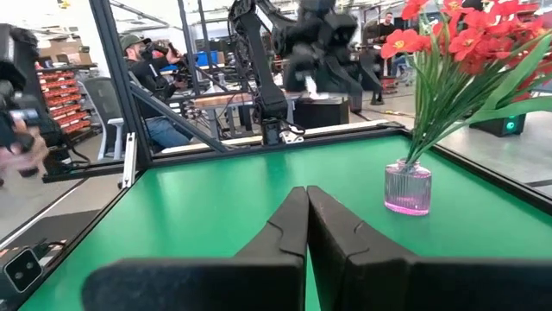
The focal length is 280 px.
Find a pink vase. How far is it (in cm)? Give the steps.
Position in the image: (407, 177)
Edges: (406, 213), (408, 165)
Size in the image = sqrt((408 - 406)^2 + (213 - 165)^2) = 48 px
Real size ≈ 7.6 cm
Depth = focal length * real size / size in the image = 280 * 7.6 / 48 = 44.3 cm
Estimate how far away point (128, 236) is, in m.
0.473
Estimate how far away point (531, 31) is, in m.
0.293
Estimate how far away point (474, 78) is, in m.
0.337
